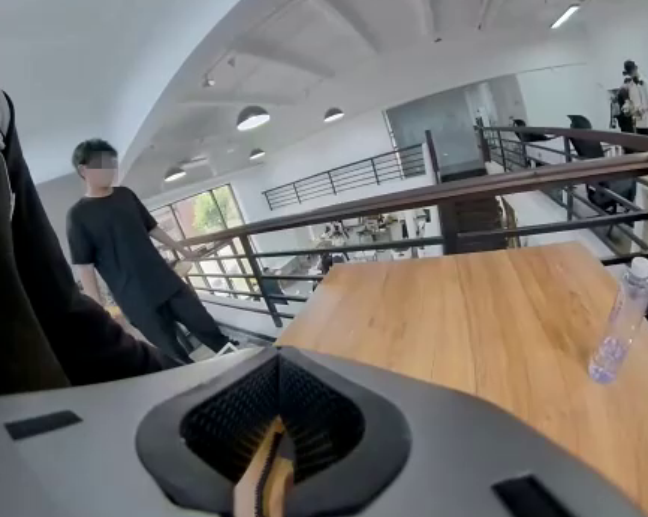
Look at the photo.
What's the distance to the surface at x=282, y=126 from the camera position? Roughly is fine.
approximately 6.31m
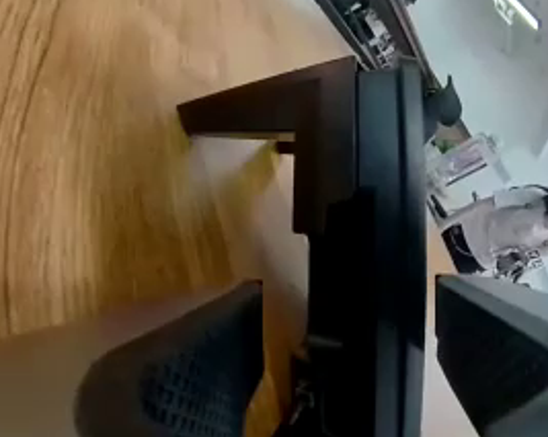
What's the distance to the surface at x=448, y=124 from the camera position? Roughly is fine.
approximately 1.38m
